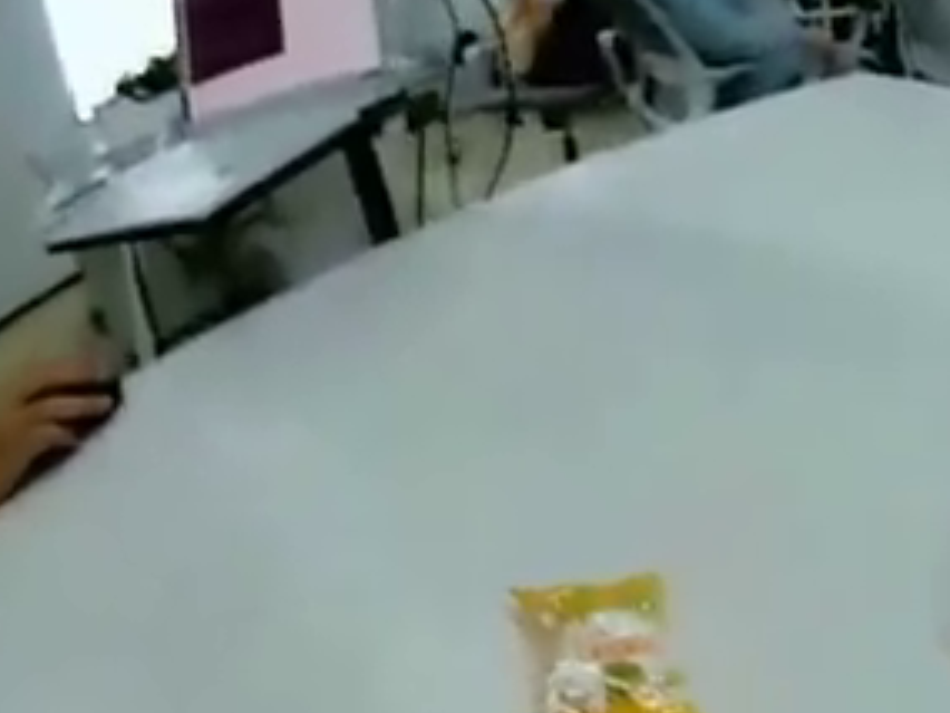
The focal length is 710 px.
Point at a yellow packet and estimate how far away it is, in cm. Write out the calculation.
Location: (607, 681)
Edges: (538, 684), (668, 653)
Apparent size = √((668 - 538)² + (684 - 653)²) = 134 px
Actual size ≈ 4.2 cm
Depth = focal length · actual size / apparent size = 710 · 4.2 / 134 = 22.3 cm
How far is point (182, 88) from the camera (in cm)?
71.5
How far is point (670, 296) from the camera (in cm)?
41.3
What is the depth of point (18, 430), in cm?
37.2
